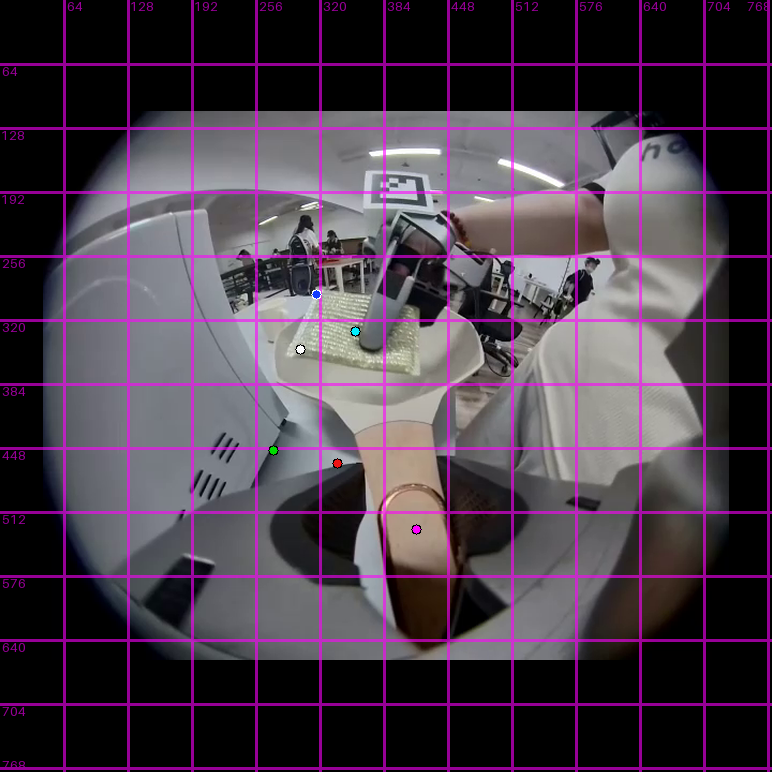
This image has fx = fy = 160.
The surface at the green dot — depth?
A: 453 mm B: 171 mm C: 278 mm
B
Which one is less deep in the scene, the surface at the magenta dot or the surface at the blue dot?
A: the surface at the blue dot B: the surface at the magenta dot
B
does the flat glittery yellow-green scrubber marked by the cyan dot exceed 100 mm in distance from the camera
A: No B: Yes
B
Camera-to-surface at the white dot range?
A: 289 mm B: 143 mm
B
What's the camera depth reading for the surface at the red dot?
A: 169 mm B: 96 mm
A
